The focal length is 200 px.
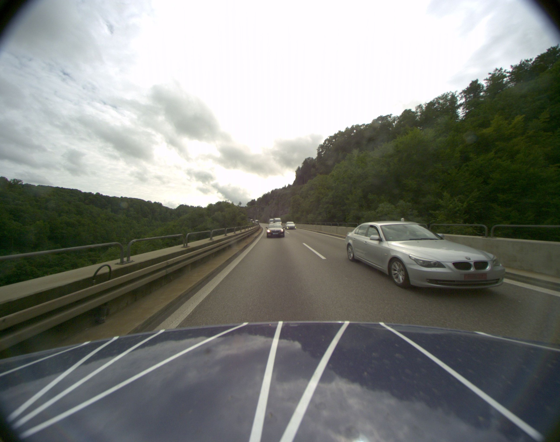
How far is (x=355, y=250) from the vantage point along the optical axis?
6753 mm

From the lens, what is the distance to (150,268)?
4.10 meters

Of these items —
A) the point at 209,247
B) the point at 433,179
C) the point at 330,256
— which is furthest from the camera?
the point at 433,179

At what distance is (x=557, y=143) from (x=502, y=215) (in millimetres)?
20763

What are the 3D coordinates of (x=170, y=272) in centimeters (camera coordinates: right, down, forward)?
(-263, 118, 466)

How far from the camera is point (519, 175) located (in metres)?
17.8

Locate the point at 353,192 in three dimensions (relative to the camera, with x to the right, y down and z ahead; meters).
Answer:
(11.49, -4.91, 31.31)

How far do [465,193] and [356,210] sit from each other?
11.3 meters

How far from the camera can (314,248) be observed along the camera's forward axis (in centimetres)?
1182

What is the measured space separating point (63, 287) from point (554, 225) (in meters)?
28.0

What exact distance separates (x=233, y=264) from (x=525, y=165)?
2850 cm

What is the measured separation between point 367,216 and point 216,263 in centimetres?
1738

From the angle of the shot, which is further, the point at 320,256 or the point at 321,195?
the point at 321,195

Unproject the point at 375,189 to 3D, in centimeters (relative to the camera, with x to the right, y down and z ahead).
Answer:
(1511, -548, 3161)

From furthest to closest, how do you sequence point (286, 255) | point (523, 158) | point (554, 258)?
point (523, 158) > point (286, 255) > point (554, 258)

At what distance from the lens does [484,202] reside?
1936cm

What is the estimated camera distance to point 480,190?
20305 mm

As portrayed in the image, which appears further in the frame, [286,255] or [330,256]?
[286,255]

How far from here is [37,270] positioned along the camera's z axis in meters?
2.27

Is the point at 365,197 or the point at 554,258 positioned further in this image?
the point at 365,197

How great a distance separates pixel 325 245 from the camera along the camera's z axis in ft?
43.3

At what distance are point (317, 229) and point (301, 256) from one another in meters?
19.9

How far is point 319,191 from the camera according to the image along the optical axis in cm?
4458
